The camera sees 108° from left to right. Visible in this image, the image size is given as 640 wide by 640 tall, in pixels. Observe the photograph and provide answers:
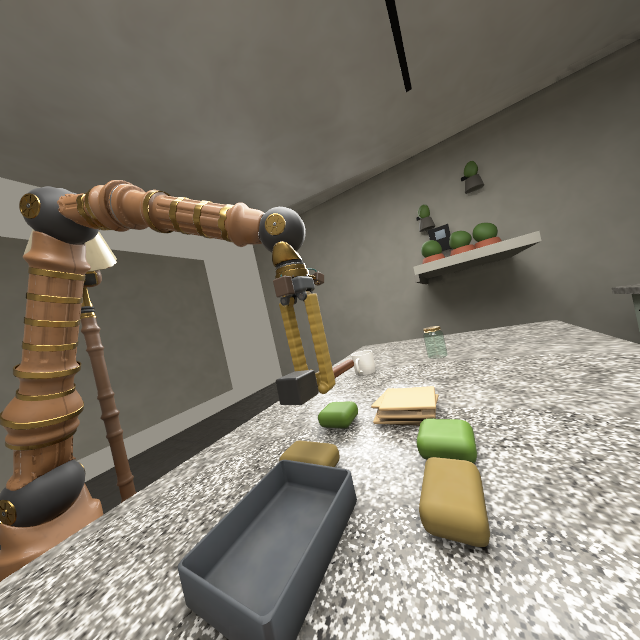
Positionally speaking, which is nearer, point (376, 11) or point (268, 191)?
point (376, 11)

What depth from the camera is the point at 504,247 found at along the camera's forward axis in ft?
6.014

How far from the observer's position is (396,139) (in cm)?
257.8

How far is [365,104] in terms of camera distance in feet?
6.718

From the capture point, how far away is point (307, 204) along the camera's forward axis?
3576 millimetres

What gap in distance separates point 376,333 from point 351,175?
7.206 feet

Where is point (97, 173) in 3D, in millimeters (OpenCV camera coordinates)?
(-2066, -1360, 2145)

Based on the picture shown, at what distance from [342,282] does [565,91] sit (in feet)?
9.676

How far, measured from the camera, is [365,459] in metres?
0.465

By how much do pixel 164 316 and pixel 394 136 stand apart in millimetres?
4828

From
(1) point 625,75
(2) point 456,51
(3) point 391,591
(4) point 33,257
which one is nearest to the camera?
(3) point 391,591

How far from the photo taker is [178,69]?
148.8 centimetres

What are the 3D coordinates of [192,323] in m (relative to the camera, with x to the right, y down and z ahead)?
(-2.789, 0.077, 5.054)

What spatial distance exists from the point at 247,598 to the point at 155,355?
16.649ft

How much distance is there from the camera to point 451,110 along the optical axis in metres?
2.337

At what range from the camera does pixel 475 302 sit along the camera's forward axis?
9.187 feet

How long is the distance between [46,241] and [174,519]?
653 mm

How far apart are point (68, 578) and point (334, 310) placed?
3494 millimetres

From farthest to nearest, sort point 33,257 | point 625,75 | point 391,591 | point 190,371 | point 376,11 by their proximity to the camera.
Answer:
point 190,371 > point 625,75 > point 376,11 > point 33,257 > point 391,591

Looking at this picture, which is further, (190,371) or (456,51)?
(190,371)

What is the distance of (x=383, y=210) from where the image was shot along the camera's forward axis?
10.488ft

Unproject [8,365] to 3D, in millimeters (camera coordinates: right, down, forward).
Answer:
(-3947, 576, 2927)

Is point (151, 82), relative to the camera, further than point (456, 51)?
No
